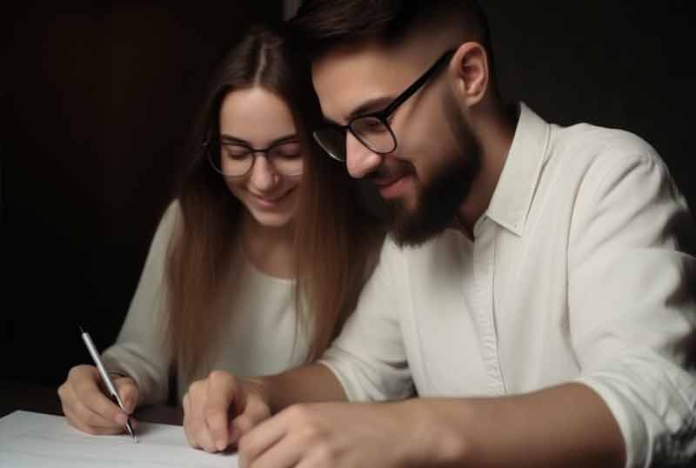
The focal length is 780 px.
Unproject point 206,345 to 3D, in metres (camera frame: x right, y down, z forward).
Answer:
(-0.15, 0.12, 0.85)

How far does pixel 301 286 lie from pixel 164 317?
0.52 feet

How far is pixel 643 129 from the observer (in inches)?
28.4

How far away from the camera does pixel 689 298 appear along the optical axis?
1.82 feet

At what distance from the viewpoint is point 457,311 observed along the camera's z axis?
2.43 feet

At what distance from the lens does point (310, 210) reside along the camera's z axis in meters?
0.82

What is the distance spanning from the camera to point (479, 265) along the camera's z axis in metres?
0.72

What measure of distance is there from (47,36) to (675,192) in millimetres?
631

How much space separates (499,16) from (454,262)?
24 cm

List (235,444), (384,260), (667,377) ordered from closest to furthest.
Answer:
(667,377)
(235,444)
(384,260)

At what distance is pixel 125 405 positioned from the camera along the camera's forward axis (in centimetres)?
68

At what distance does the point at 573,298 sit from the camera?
2.01ft

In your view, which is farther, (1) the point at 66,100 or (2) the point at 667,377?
(1) the point at 66,100

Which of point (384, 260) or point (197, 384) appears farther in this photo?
point (384, 260)

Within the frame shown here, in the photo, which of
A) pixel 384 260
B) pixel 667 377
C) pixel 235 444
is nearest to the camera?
pixel 667 377

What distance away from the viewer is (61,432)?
66 centimetres

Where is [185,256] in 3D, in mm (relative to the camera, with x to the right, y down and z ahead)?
(-183, 25, 877)

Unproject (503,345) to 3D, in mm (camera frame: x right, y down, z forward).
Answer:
(140, 101, 704)

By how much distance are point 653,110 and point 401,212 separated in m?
0.26

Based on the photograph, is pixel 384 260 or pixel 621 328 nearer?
pixel 621 328

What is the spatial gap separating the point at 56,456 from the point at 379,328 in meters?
0.34

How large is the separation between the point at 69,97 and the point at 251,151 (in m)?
0.22

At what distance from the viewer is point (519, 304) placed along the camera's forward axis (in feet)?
2.24
